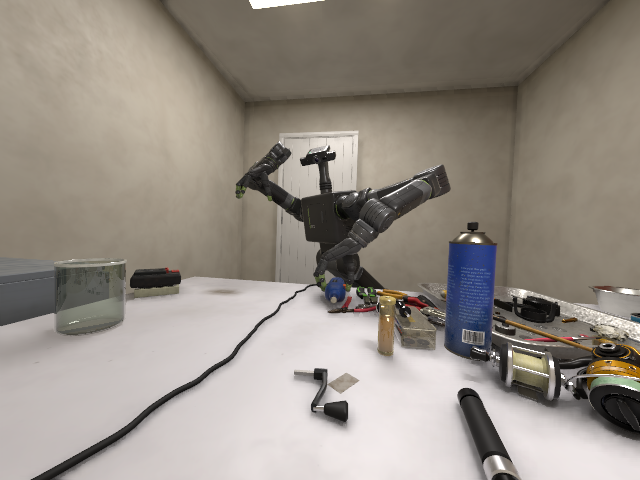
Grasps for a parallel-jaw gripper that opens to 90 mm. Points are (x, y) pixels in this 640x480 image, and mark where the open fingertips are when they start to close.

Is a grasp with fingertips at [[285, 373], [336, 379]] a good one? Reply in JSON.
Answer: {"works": true}

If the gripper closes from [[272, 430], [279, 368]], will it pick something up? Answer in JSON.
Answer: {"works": false, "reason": "misses"}

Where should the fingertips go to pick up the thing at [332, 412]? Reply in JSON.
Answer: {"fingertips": [[295, 401], [341, 388]]}

